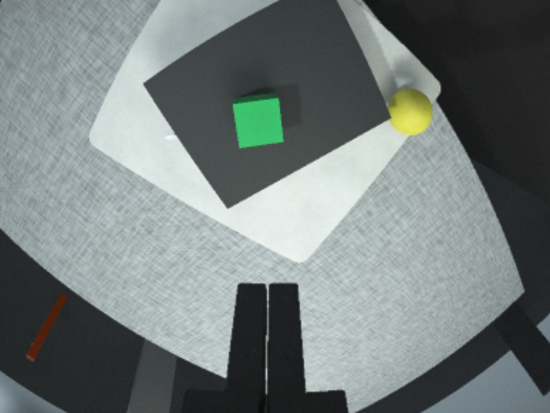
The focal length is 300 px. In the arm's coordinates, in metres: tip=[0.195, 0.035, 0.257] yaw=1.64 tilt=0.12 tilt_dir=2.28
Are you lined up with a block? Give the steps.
Block: pixel (257, 120)
Spot straight below the gripper: (252, 136)
Gap right in the image: about 0.005 m
Gap up in the image: about 0.029 m
Image right, in the arm's axes = (cos(yaw), sin(yaw)) = (cos(1.64), sin(1.64)) = (-0.069, 0.998)
Image up, in the arm's axes = (-sin(yaw), cos(yaw)) = (-0.998, -0.069)
Move = gap right * image right + gap up * image up = 0.005 * (-0.069, 0.998) + 0.029 * (-0.998, -0.069) = (-0.029, 0.003) m
New position = tip + move = (0.195, 0.035) + (-0.029, 0.003) = (0.166, 0.038) m
Length of the move = sqrt((-0.029)^2 + 0.003^2) = 0.029 m
Lined up (within 0.02 m)? 0.029 >= 0.02, so no
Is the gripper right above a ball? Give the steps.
Ball: pixel (410, 111)
Spot straight below the gripper: (252, 136)
Gap right in the image: about 0.216 m
Gap up in the image: about 0.024 m
Image right, in the arm's axes = (cos(yaw), sin(yaw)) = (cos(1.64), sin(1.64)) = (-0.069, 0.998)
Image up, in the arm's axes = (-sin(yaw), cos(yaw)) = (-0.998, -0.069)
Move = gap right * image right + gap up * image up = 0.216 * (-0.069, 0.998) + 0.024 * (-0.998, -0.069) = (-0.039, 0.214) m
New position = tip + move = (0.195, 0.035) + (-0.039, 0.214) = (0.156, 0.249) m
Length of the move = sqrt((-0.039)^2 + 0.214^2) = 0.218 m
Lined up (within 0.02 m)? 0.218 >= 0.02, so no
